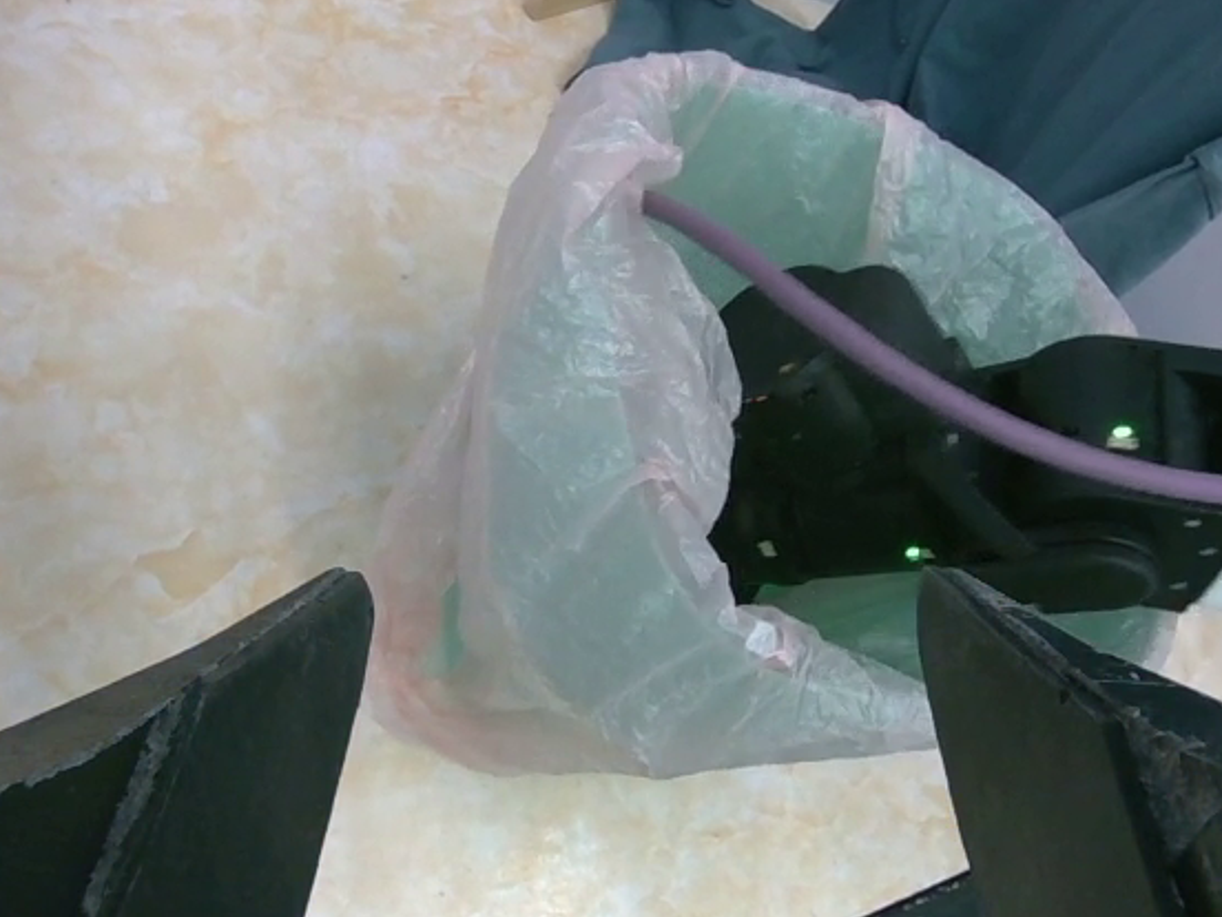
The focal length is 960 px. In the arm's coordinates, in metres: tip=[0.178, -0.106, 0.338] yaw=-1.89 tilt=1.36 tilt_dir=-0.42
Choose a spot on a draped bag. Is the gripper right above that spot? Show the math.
Draped bag: at (574, 479)
Where the gripper would land: (295, 809)
Error right in the image ≈ 0.018 m
Error up in the image ≈ 0.052 m
Image right, in the arm's axes = (cos(yaw), sin(yaw)) = (cos(-1.89), sin(-1.89)) = (-0.314, -0.949)
Image up, in the arm's axes = (-sin(yaw), cos(yaw)) = (0.949, -0.314)
Move = error right × image right + error up × image up = 0.018 × (-0.314, -0.949) + 0.052 × (0.949, -0.314) = (0.044, -0.033) m
New position = tip + move = (0.178, -0.106) + (0.044, -0.033) = (0.222, -0.139) m
Distance to move = √(0.044² + (-0.033)²) = 0.055 m
Lined up (within 0.02 m)? 0.055 ≥ 0.02, so no
